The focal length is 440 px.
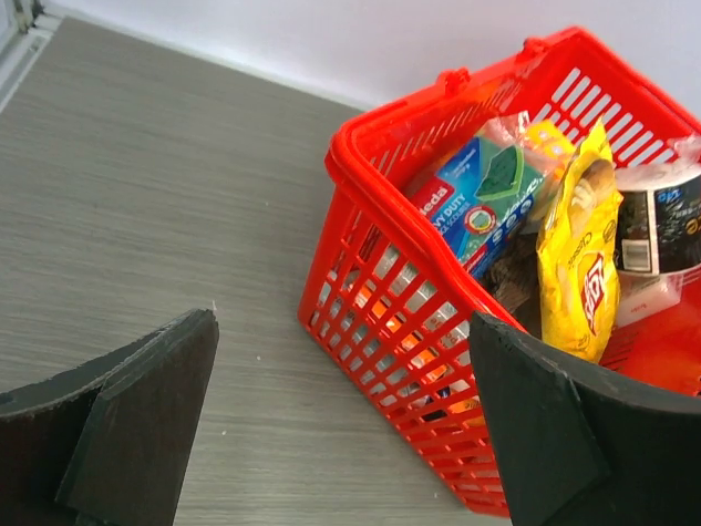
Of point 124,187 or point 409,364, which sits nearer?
point 409,364

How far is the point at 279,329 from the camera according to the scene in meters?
0.431

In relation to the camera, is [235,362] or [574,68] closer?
[235,362]

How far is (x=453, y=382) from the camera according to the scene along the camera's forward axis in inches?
11.90

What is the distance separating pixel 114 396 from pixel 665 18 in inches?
31.32

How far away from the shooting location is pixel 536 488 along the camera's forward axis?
0.316ft

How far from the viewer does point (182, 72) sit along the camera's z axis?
1.873ft

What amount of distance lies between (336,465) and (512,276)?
0.758ft

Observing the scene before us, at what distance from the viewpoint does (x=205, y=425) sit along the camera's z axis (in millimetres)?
361

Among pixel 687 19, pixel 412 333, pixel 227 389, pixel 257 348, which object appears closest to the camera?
pixel 412 333

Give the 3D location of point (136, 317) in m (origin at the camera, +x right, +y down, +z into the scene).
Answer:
(-0.191, 0.049, 0.387)

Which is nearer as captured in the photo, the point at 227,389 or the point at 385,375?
the point at 385,375

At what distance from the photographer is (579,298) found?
406 mm

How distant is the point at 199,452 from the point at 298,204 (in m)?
0.290

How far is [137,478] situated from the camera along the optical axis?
92 millimetres

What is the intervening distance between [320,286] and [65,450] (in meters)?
0.294

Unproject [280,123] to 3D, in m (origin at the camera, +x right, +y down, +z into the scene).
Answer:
(-0.094, -0.188, 0.588)

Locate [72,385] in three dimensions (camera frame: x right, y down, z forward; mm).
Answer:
(-51, 23, 79)

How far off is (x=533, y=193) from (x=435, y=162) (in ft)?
0.330

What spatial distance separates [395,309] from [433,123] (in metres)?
0.148

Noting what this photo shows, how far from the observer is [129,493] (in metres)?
0.088

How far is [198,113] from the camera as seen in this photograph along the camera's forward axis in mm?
543

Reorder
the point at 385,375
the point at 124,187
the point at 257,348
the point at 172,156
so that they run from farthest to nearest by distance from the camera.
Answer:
the point at 172,156 → the point at 124,187 → the point at 257,348 → the point at 385,375
